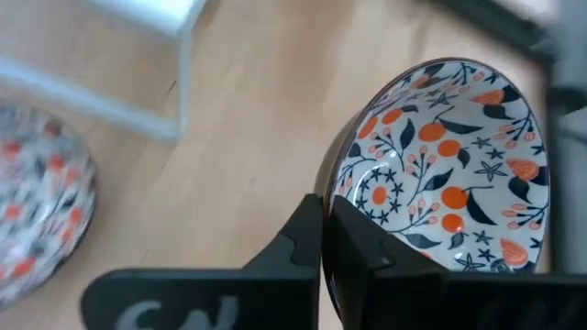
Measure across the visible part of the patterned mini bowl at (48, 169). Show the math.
True size: about 10.9 cm
Edges: (47, 114), (47, 279)
Size in the image = 279 - 114 = 165 px
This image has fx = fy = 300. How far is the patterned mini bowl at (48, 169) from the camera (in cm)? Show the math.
Distance from the camera = focal length * true size / size in the image = 300 * 10.9 / 165 = 19.8 cm
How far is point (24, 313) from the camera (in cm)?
20.4
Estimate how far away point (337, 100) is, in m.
0.358
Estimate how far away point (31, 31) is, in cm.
25.4
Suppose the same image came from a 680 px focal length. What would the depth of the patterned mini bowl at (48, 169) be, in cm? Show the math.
Distance from the camera = focal length * true size / size in the image = 680 * 10.9 / 165 = 44.9 cm
